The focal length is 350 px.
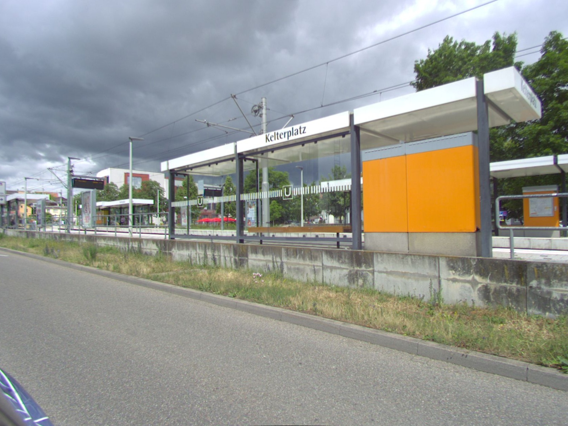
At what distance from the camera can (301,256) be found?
7707 millimetres

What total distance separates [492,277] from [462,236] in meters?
0.75

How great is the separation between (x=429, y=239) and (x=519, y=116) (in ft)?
9.58

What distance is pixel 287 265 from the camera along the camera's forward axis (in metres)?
7.94

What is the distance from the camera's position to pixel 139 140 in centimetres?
1480

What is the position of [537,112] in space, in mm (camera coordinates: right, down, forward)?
(4662, -1796, 6386)

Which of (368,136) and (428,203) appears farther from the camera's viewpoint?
(368,136)

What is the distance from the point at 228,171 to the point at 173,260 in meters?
3.48

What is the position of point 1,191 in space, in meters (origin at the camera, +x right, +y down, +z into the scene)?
(-24.65, -1.83, 31.60)

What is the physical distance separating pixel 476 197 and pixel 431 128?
2264mm

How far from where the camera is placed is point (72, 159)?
20695mm

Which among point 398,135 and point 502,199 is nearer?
point 502,199

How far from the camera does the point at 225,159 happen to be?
400 inches

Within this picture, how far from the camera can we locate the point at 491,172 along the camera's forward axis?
17.2 ft

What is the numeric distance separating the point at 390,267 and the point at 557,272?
2.39 meters

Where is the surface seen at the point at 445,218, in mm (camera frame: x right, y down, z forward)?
(2663, 90, 5771)

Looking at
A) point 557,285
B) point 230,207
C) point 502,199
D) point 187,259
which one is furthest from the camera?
point 230,207

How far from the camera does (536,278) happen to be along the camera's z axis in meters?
4.75

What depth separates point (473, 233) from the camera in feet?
17.9

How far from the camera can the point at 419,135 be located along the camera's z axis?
7.75 meters

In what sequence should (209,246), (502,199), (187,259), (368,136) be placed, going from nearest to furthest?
1. (502,199)
2. (368,136)
3. (209,246)
4. (187,259)

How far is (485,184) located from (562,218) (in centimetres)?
1068
